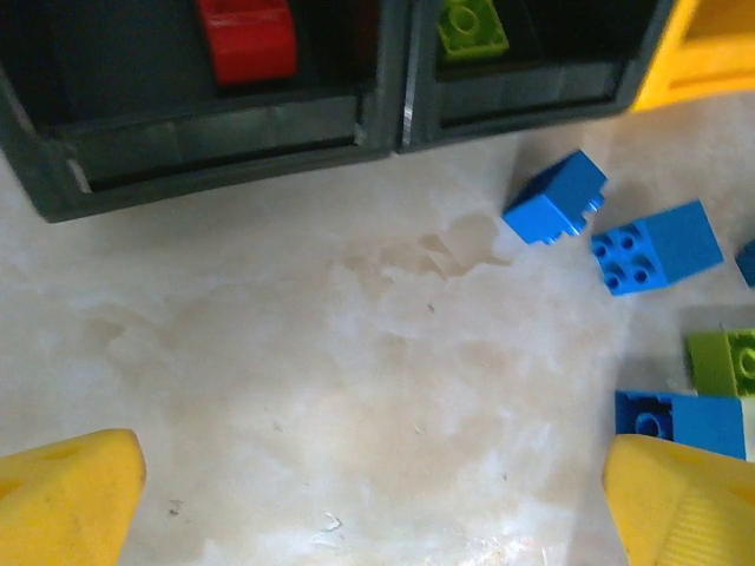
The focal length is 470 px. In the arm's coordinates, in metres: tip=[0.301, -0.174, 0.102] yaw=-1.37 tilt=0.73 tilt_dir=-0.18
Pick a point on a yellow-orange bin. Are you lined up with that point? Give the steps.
Yellow-orange bin: at (708, 53)
Where the gripper would land if lowered straight down: (298, 423)
Error right in the picture ≈ 0.175 m
Error up in the picture ≈ 0.166 m
Picture right, in the arm's axes = (cos(yaw), sin(yaw)) = (cos(-1.37), sin(-1.37)) = (0.199, -0.980)
Picture up, in the arm's axes = (-sin(yaw), cos(yaw)) = (0.980, 0.199)
Move = error right * picture right + error up * picture up = 0.175 * (0.199, -0.980) + 0.166 * (0.980, 0.199) = (0.198, -0.138) m
New position = tip + move = (0.301, -0.174) + (0.198, -0.138) = (0.499, -0.312) m
Length of the move = sqrt(0.198^2 + (-0.138)^2) = 0.241 m
Lined up (within 0.02 m)? 0.241 >= 0.02, so no
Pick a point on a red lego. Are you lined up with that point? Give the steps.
Red lego: at (245, 40)
Where the gripper would land if lowered straight down: (298, 423)
Error right in the picture ≈ -0.031 m
Error up in the picture ≈ 0.138 m
Picture right, in the arm's axes = (cos(yaw), sin(yaw)) = (cos(-1.37), sin(-1.37)) = (0.199, -0.980)
Picture up, in the arm's axes = (-sin(yaw), cos(yaw)) = (0.980, 0.199)
Move = error right * picture right + error up * picture up = -0.031 * (0.199, -0.980) + 0.138 * (0.980, 0.199) = (0.129, 0.058) m
New position = tip + move = (0.301, -0.174) + (0.129, 0.058) = (0.430, -0.116) m
Length of the move = sqrt(0.129^2 + 0.058^2) = 0.141 m
Lined up (within 0.02 m)? 0.141 >= 0.02, so no
